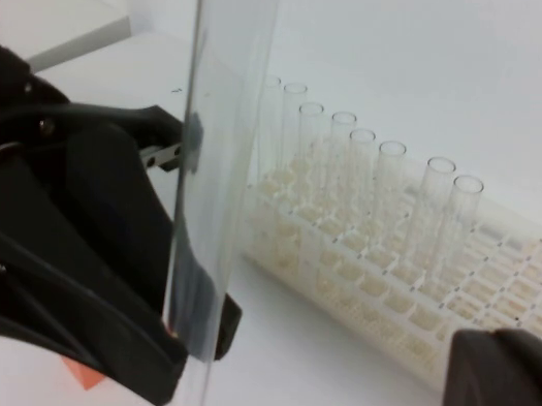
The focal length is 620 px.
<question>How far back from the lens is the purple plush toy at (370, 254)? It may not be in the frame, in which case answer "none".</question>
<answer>none</answer>
